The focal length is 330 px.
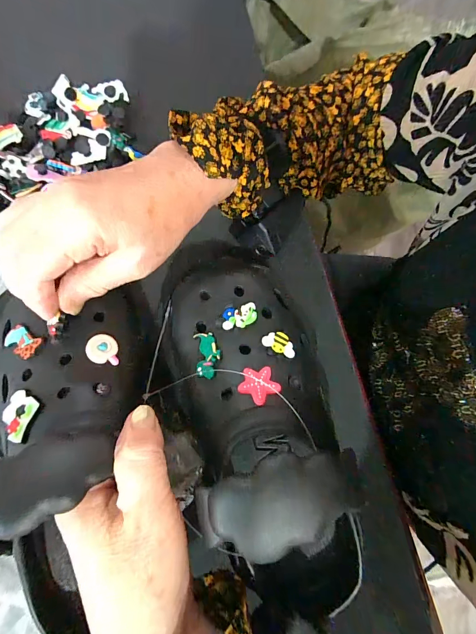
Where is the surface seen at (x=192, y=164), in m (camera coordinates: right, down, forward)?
(-0.028, -0.094, 0.203)

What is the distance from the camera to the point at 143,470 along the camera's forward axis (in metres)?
0.159

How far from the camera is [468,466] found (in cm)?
24.2

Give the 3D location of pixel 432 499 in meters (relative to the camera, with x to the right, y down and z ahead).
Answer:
(0.141, 0.132, 0.239)

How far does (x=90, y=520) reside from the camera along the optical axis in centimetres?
15.2

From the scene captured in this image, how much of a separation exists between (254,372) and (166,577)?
0.356ft

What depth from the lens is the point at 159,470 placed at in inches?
6.36

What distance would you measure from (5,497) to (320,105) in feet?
1.058

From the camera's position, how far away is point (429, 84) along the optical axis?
0.232 metres

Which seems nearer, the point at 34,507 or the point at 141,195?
the point at 34,507

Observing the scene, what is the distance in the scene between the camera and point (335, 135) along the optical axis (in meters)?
0.268

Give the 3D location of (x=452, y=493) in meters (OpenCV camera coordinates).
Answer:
(0.153, 0.126, 0.235)

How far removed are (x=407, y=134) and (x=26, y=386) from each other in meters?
0.321

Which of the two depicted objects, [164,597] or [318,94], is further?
[318,94]

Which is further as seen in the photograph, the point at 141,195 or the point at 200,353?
the point at 200,353

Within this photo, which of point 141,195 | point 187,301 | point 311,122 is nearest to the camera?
point 141,195

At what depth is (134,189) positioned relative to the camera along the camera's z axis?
7.04 inches

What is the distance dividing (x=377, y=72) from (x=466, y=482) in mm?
319

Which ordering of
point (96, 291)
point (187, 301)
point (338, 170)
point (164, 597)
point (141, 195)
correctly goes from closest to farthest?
point (164, 597) < point (141, 195) < point (96, 291) < point (187, 301) < point (338, 170)

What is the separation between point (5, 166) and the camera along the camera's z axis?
1.001 feet

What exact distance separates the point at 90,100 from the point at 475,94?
32.9cm

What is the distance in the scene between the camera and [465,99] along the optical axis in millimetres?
217

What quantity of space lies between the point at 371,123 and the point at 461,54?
0.065 m
